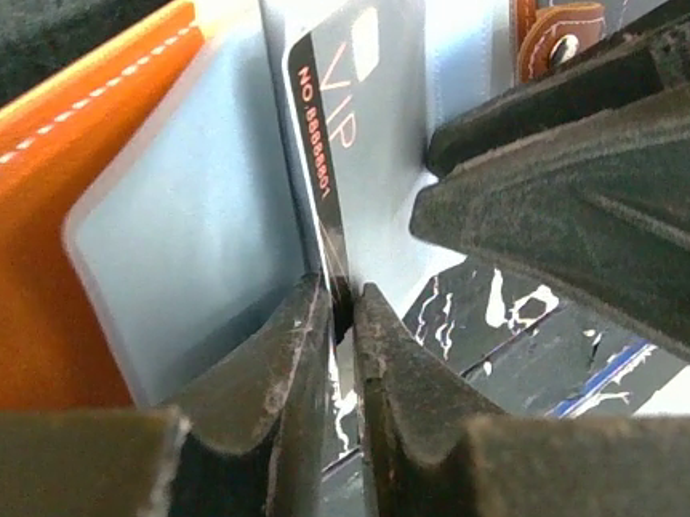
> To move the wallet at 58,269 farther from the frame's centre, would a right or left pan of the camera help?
Right.
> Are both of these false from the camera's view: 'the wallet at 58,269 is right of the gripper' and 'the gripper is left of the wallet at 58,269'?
Yes.
